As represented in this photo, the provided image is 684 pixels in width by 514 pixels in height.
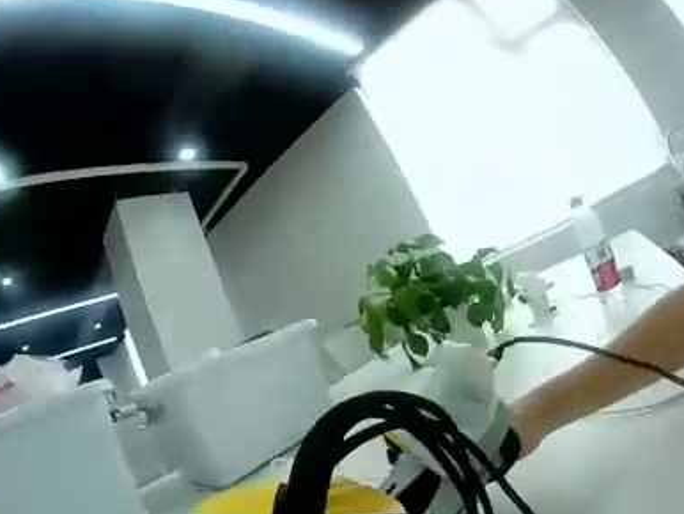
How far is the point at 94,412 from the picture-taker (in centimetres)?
48.8

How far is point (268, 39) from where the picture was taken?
2311 millimetres

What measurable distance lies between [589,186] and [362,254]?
1.882 meters

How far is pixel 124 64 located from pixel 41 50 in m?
0.596

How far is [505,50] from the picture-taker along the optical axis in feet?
6.945

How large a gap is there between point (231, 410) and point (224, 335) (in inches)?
98.35

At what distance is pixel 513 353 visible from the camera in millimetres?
703

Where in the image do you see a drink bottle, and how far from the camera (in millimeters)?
[598, 247], 616 millimeters

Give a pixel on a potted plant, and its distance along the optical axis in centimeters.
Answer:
[429,295], 87.4 centimeters

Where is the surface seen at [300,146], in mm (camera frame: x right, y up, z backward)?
(-376, 1058, -3437)

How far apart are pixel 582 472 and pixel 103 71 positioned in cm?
272.7

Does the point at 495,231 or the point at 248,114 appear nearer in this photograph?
the point at 495,231

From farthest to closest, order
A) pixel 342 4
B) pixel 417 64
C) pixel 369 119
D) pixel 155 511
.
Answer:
pixel 369 119 → pixel 417 64 → pixel 342 4 → pixel 155 511

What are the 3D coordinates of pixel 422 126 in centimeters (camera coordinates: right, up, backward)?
(61.8, 98.2, -265.5)

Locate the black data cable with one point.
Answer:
[404, 422]

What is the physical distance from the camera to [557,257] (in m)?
2.135

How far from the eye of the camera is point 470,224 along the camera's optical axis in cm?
254.2

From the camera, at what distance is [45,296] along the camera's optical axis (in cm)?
365.2

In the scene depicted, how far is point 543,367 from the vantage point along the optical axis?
53.8 centimetres
